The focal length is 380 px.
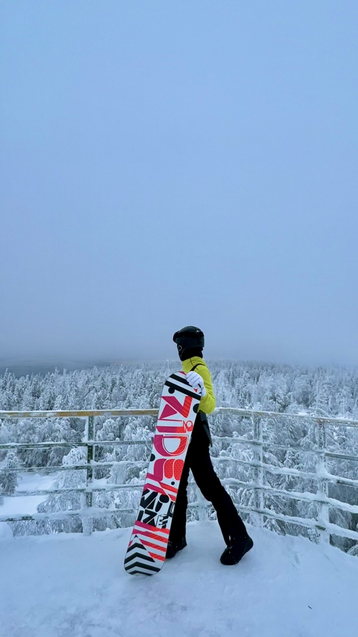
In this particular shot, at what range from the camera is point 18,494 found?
401 cm

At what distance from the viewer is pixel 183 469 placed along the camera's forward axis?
3971 mm

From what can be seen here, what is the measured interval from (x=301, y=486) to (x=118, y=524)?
11.5m

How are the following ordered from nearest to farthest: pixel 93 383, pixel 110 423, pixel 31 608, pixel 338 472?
pixel 31 608 → pixel 338 472 → pixel 110 423 → pixel 93 383

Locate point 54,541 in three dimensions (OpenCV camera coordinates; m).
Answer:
(-1.42, 2.56, 4.36)

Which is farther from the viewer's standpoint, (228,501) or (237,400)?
(237,400)

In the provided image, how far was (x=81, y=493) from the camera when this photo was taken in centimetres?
441

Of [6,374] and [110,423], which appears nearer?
[110,423]

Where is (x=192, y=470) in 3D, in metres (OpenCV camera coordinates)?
(0.14, 1.62, 4.01)

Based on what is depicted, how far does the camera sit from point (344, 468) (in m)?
26.5

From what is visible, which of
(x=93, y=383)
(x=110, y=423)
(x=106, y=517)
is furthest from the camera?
(x=93, y=383)

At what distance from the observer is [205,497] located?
4.21 meters

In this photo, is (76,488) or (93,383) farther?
(93,383)

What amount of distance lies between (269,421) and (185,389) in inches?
977

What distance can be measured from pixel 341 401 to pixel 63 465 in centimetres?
4541

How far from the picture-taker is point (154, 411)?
475 centimetres

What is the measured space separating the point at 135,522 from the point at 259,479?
1933mm

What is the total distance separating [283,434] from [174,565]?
28.4m

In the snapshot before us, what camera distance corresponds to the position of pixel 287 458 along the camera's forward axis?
940 inches

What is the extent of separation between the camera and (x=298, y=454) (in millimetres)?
27856

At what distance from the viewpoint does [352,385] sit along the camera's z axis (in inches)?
2133

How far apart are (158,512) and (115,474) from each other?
2.63m

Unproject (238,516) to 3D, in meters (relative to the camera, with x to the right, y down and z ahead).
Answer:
(0.62, 2.07, 3.96)
